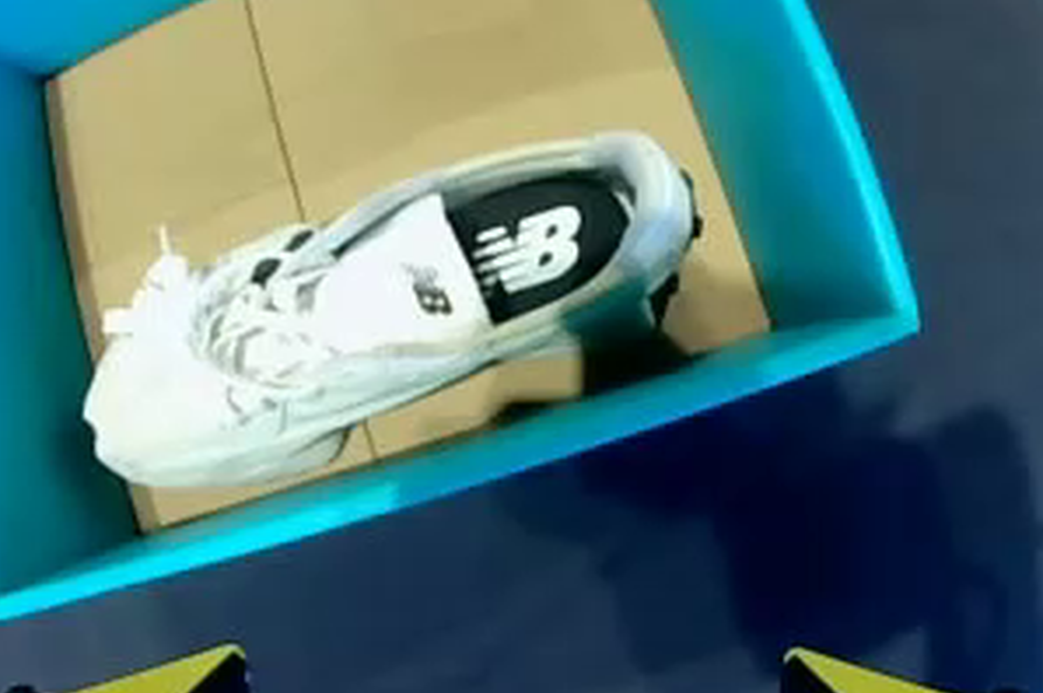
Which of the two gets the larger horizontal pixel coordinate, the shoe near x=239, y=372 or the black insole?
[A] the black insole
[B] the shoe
[A] the black insole
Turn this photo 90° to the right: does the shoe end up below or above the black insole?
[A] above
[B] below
[A] above
